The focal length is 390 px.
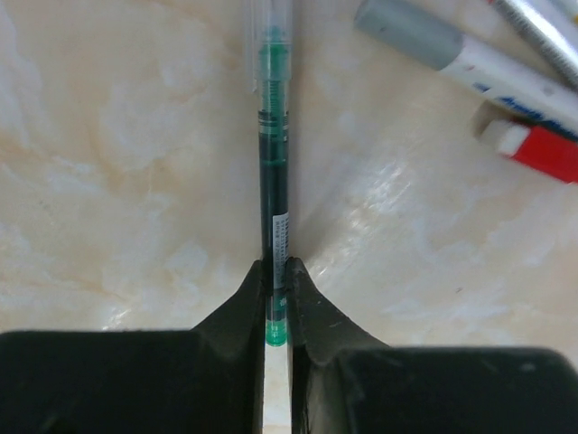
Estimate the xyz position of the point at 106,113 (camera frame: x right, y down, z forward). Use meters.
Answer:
(-0.060, -0.034, 0.126)

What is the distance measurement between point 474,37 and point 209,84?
80 millimetres

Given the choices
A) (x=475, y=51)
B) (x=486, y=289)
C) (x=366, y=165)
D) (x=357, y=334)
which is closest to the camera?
(x=357, y=334)

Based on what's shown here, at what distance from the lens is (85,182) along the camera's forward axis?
0.136 m

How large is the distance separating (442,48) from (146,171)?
0.333ft

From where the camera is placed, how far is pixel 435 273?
15.6cm

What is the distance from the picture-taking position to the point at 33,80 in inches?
4.77

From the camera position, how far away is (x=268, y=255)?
5.45 inches

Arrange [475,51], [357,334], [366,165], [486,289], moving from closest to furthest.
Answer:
[357,334], [475,51], [366,165], [486,289]

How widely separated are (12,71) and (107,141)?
0.034m

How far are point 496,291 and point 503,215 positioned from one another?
0.113 ft

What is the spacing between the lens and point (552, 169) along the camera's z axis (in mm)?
125

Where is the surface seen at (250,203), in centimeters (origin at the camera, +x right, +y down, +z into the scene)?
(-1.4, -0.5, 14.1)

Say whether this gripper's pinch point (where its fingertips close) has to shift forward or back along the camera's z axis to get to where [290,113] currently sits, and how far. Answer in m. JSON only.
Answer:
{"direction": "back", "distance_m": 0.021}

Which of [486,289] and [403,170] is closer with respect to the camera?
[403,170]

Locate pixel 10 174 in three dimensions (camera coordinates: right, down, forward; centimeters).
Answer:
(-9.8, -1.5, 13.4)

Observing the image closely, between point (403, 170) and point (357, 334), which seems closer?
point (357, 334)

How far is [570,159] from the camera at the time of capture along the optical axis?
12.4cm

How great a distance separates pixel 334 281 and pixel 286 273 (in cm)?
2.7

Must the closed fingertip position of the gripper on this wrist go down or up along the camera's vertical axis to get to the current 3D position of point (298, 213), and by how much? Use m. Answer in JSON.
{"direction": "up", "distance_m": 0.021}

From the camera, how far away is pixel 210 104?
12.6 centimetres

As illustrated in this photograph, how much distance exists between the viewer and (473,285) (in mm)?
159

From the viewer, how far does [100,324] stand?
6.36 inches

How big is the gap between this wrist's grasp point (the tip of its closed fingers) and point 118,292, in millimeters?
66

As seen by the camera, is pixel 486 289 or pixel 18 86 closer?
pixel 18 86

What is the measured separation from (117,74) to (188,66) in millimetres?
23

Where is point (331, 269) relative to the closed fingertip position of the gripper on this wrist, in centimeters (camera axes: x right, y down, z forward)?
(2.1, 0.1, 0.4)
